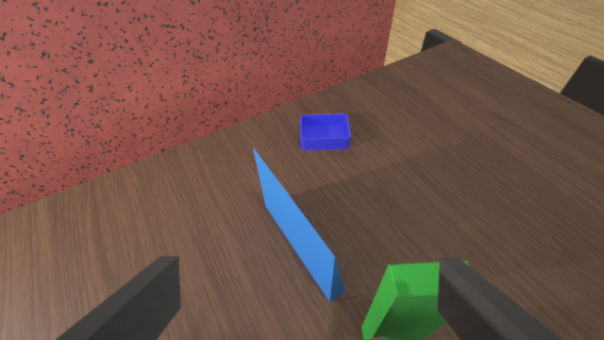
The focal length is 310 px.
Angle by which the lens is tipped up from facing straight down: 40°
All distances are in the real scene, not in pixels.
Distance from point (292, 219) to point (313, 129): 20.3 cm
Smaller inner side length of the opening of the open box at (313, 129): 4.8 cm
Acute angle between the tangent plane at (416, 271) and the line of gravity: 90°
